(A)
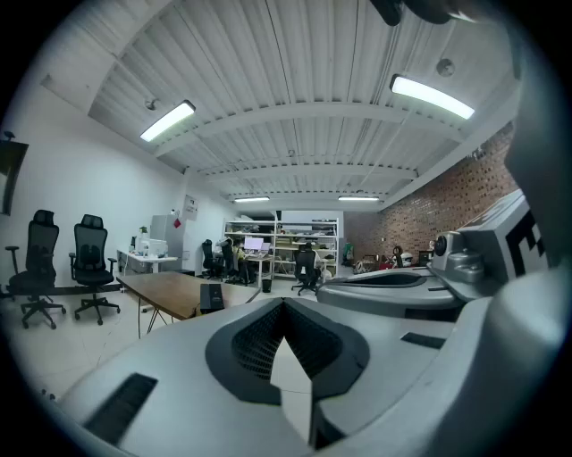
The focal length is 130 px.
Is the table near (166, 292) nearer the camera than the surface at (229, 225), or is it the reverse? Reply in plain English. The nearer one is the table near (166, 292).
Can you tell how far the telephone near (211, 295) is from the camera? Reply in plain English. 0.57 m or so.
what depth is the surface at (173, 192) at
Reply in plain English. Roughly 2.44 m from the viewpoint.
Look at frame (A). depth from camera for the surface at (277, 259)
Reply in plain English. Approximately 3.86 m.
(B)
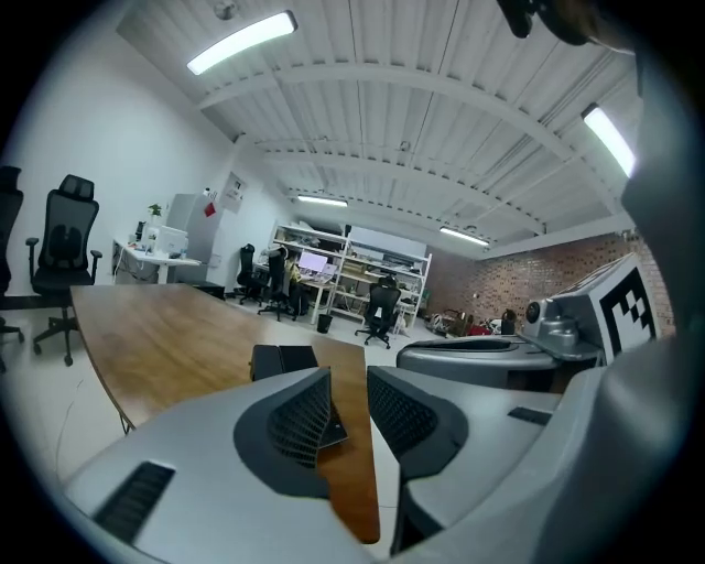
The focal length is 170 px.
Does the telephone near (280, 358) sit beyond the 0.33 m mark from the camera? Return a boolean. False
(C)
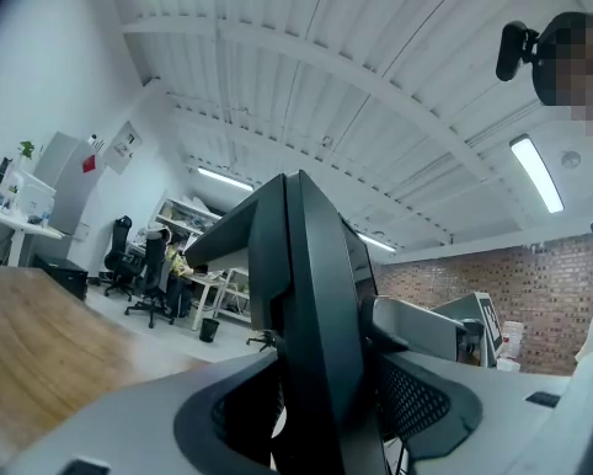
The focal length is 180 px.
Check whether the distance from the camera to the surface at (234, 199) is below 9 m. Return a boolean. True
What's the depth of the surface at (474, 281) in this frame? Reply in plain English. About 1.89 m from the camera.
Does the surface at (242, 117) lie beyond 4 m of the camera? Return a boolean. False
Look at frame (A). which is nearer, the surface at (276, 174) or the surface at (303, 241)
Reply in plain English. The surface at (276, 174) is closer to the camera.
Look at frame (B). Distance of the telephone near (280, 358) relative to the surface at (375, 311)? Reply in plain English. Around 2.27 m, point to point.
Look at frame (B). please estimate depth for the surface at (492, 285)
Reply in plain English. Maybe 3.02 m.
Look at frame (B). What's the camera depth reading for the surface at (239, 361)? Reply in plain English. Estimated at 0.31 m.
